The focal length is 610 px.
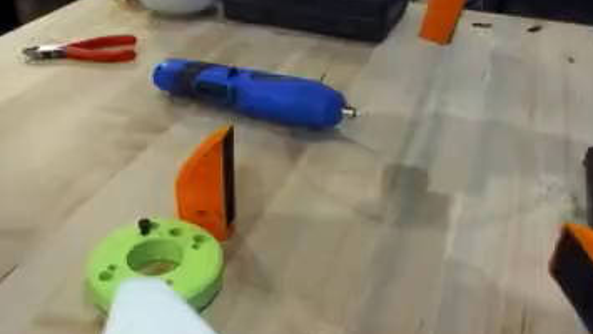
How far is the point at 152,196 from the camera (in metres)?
0.49

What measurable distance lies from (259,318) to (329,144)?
0.23m

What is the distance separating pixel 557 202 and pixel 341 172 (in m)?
0.18

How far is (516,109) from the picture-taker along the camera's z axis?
2.156 ft

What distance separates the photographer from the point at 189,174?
1.395 feet

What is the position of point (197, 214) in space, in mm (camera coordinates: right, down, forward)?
(-71, 35, 436)

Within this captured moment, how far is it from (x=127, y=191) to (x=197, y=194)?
0.10m

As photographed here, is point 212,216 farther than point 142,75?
No

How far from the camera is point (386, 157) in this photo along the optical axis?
56.1 cm

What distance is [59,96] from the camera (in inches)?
25.36

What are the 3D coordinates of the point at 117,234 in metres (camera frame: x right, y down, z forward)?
(-0.124, 0.047, 0.416)

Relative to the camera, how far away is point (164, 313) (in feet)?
0.45

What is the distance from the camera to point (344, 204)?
0.49 meters

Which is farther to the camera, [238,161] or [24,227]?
[238,161]

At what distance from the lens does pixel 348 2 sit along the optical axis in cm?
78.5

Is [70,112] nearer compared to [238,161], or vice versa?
[238,161]

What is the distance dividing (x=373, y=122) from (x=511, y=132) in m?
0.14
